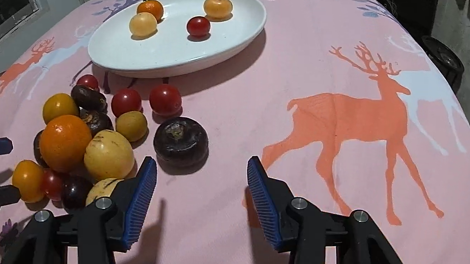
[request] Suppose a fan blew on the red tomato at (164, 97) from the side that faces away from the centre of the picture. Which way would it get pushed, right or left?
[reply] right
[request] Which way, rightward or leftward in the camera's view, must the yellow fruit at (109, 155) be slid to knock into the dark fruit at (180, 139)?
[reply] rightward
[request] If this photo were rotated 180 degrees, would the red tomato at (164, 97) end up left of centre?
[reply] no
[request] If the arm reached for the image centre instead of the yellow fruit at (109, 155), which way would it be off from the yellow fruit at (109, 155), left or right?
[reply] right
